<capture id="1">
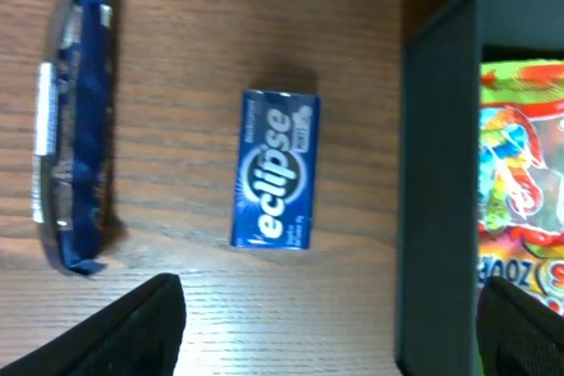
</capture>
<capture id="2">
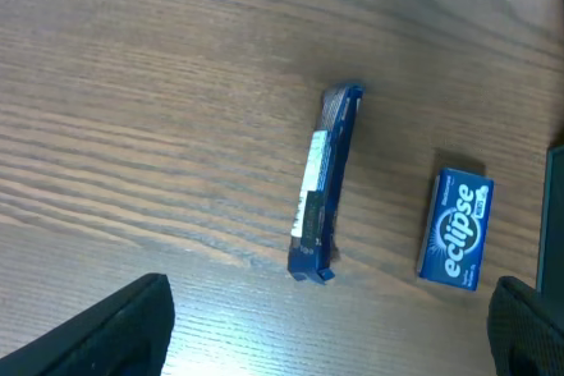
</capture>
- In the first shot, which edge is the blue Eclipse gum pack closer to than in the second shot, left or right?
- left
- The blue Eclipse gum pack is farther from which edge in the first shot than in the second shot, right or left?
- right
